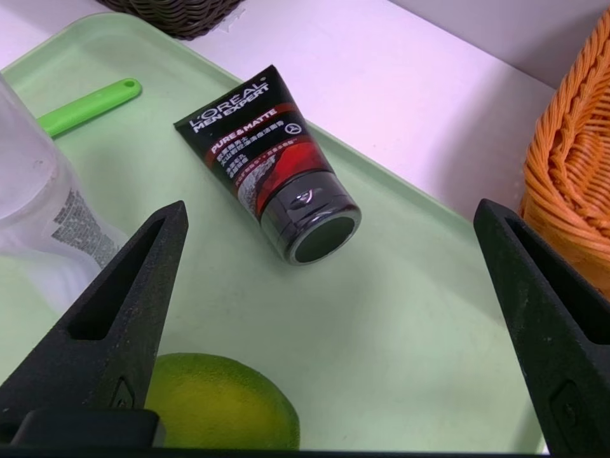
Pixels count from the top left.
**Which has the larger depth value, point [201, 71] or point [357, 27]? Reply in plain English.**
My answer is point [357, 27].

**What's the range from the camera to point [143, 210]? Measure in cm. Reply in plain English.**
It's about 24.1 centimetres away.

**Compare the depth of point [384, 199] and point [99, 323]; which is closer to the camera? Reply in plain English.**
Point [99, 323] sits closer.

**Which of point [356, 387] or point [14, 192] is the shorter distance from the camera? Reply in plain English.**
Point [14, 192] is nearer.

**Calculate the distance from point [99, 323] to point [143, 210]. Measure in cm. Reply in plain English.**
It's about 17.1 centimetres.

